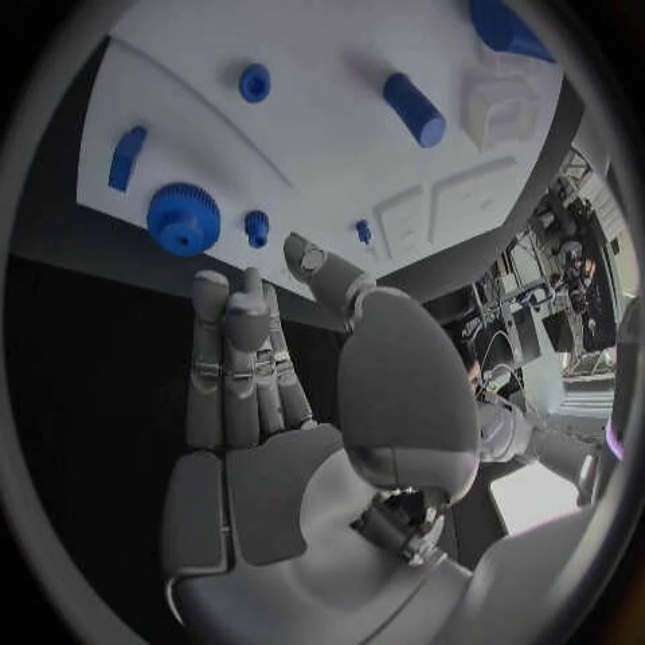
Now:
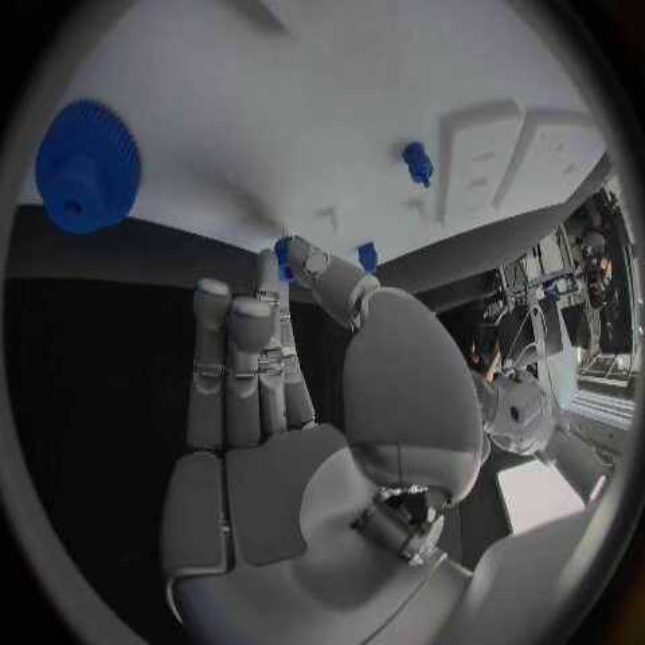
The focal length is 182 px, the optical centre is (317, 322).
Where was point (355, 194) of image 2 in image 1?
[330, 249]
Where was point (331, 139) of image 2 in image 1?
[316, 225]
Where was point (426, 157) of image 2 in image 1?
[367, 229]
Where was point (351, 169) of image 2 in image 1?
[327, 237]
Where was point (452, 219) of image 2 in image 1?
[400, 256]
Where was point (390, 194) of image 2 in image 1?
[351, 247]
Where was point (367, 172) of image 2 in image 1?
[336, 238]
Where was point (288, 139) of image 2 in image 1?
[295, 226]
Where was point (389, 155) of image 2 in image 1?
[347, 229]
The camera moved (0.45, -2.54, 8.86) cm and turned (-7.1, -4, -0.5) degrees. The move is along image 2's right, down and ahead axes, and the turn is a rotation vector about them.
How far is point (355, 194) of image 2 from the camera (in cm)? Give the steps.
In image 1: (330, 249)
Lens distortion: too large to triangulate
Depth: about 11.4 cm
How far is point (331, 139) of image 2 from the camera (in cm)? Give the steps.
In image 1: (316, 225)
Lens distortion: too large to triangulate
Depth: about 7.3 cm
